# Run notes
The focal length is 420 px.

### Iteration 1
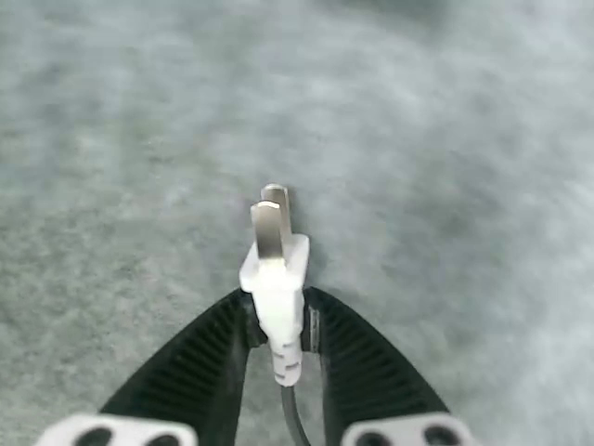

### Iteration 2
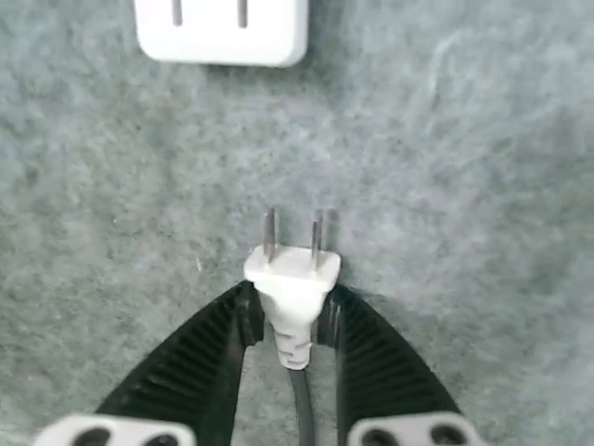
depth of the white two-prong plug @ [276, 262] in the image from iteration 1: 10.9 centimetres
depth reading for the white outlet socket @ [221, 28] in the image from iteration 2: 7.4 centimetres
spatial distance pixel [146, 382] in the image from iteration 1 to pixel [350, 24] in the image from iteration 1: 8.9 centimetres
